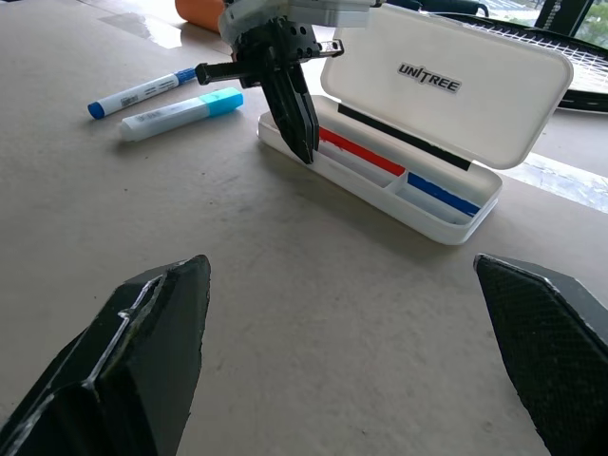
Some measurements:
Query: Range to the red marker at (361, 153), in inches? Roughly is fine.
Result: It's about 12 in away.
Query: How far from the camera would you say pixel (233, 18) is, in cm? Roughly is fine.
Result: Close to 25 cm.
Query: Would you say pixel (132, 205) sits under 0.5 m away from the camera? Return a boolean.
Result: True
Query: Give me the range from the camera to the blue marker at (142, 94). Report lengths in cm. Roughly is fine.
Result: The camera is 35 cm from the blue marker at (142, 94).
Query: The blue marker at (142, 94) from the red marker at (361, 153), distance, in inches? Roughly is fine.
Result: About 8 in.
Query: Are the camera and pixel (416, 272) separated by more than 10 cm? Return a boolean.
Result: True
